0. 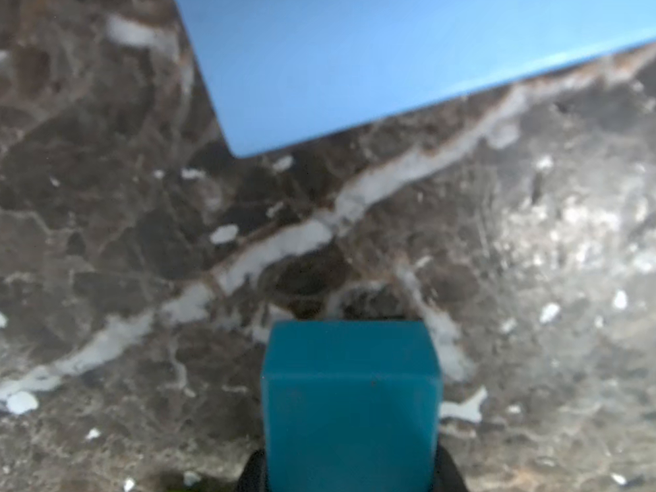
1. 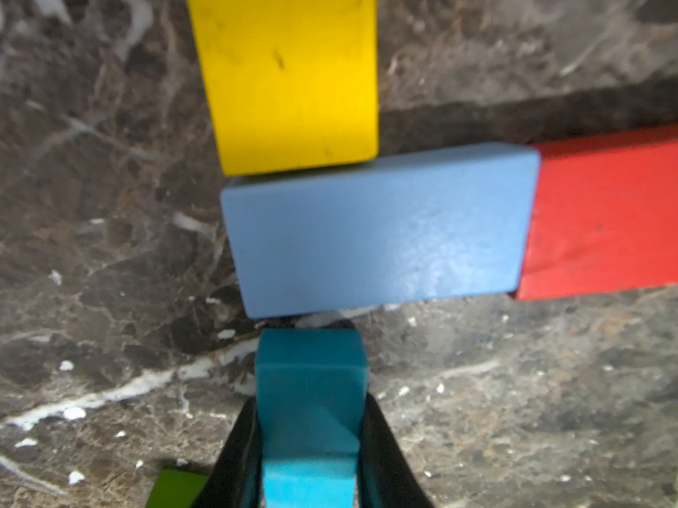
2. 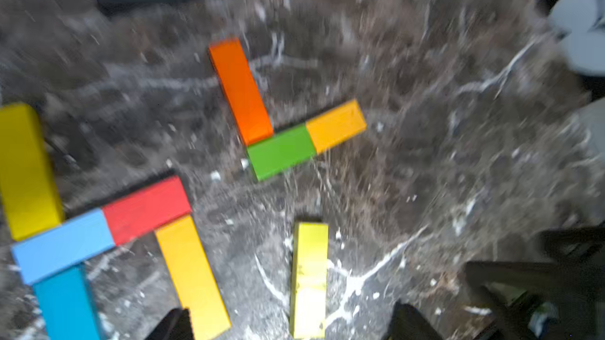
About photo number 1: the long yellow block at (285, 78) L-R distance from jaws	Left 3 mm
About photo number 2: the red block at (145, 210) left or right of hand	Left
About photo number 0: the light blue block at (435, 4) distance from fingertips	87 mm
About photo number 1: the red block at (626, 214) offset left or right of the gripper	Right 61 mm
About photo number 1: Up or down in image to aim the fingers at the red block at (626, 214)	Up
